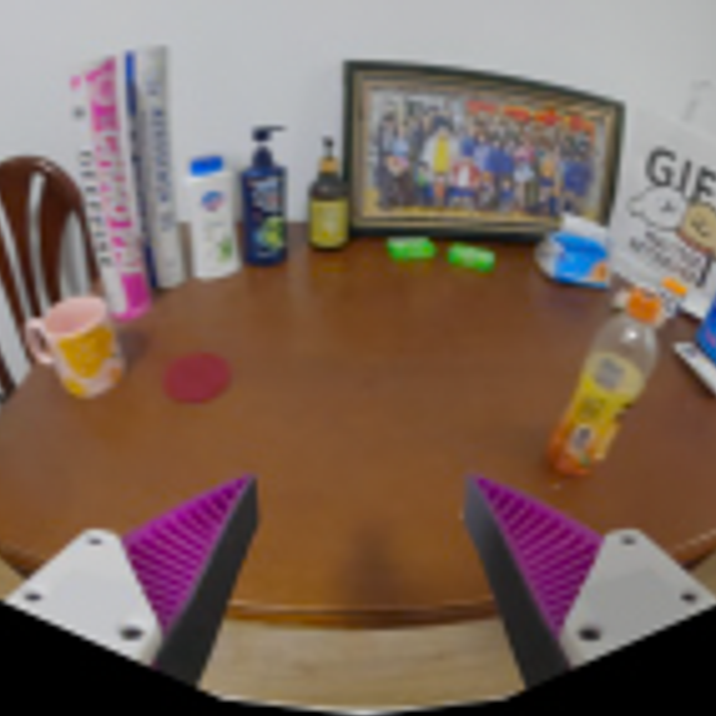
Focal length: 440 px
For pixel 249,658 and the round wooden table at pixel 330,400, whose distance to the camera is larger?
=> Looks like pixel 249,658.
